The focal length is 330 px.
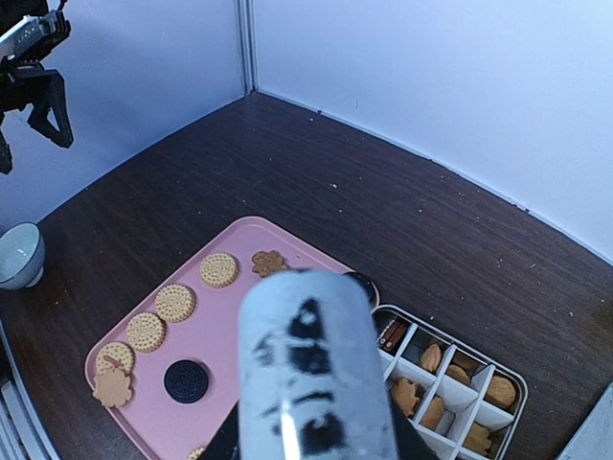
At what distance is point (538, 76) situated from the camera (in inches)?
14.57

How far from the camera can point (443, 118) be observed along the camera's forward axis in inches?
20.75

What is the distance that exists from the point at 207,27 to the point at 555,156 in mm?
729

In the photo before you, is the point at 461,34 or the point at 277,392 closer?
the point at 277,392

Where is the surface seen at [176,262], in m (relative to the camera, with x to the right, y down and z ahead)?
(-0.177, 0.045, 0.402)

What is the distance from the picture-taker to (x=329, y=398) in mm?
66

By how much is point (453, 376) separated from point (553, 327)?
0.603ft

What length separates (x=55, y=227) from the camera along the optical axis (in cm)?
43.6

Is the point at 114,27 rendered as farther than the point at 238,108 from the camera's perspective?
No

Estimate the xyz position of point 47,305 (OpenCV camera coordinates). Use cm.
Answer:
(-36.8, 10.8, 34.0)

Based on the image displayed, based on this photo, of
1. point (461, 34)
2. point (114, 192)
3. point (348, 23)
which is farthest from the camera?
point (348, 23)

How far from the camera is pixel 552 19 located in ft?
1.001

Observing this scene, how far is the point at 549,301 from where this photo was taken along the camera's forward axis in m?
0.363

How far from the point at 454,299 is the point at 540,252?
195mm

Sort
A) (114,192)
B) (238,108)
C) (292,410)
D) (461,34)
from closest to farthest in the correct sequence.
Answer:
1. (292,410)
2. (461,34)
3. (114,192)
4. (238,108)

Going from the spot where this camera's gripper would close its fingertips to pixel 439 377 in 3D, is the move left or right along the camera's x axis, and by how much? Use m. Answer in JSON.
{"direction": "right", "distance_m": 0.114}

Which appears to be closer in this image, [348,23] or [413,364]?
[413,364]

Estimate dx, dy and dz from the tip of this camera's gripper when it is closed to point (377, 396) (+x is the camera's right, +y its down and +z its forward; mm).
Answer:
(15, -13, -20)

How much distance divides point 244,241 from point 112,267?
19.3 centimetres

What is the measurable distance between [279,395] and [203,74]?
745mm

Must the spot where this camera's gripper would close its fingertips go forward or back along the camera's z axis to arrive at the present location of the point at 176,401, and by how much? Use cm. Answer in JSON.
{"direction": "forward", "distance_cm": 18.3}

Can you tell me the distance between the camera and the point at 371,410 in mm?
68

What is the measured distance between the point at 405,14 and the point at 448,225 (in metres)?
0.358

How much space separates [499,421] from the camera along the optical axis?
0.761 ft

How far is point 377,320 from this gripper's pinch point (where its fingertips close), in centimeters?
22.8

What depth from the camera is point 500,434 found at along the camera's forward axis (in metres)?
0.228

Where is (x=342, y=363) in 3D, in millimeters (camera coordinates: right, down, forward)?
(7, 33, 74)
